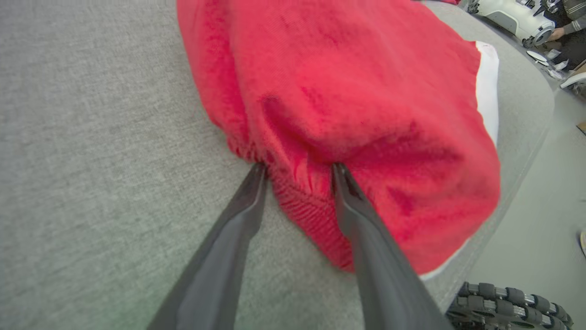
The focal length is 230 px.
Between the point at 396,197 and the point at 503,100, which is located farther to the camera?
the point at 503,100

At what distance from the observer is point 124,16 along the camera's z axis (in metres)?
0.132

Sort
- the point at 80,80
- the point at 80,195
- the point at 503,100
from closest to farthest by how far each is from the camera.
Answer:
the point at 80,195, the point at 80,80, the point at 503,100

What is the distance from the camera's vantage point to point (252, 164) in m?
0.107

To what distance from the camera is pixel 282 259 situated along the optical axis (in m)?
0.094

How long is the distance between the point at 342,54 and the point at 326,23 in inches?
0.68

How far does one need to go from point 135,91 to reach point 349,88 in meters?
0.104

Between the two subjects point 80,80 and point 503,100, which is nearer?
point 80,80

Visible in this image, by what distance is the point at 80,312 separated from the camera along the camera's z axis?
67mm

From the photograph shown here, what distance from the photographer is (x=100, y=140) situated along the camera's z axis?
0.092 m

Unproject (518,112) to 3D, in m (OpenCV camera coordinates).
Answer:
(0.252, -0.050, 0.238)

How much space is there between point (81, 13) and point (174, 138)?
0.359 ft

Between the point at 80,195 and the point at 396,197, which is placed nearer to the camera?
the point at 80,195

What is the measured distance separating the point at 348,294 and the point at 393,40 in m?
0.172

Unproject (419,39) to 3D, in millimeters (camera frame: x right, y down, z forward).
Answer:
(109, -102, 190)

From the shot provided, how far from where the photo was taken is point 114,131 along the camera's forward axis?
0.095m

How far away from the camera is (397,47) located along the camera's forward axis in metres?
0.165

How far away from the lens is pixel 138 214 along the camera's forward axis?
3.30 inches

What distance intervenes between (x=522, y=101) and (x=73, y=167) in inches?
15.96

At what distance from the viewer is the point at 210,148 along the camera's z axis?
0.344 ft

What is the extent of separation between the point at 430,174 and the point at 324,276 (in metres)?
0.072

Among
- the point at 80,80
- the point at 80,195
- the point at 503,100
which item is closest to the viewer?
the point at 80,195

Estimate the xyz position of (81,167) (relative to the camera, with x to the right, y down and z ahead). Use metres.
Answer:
(-0.083, 0.004, 0.085)
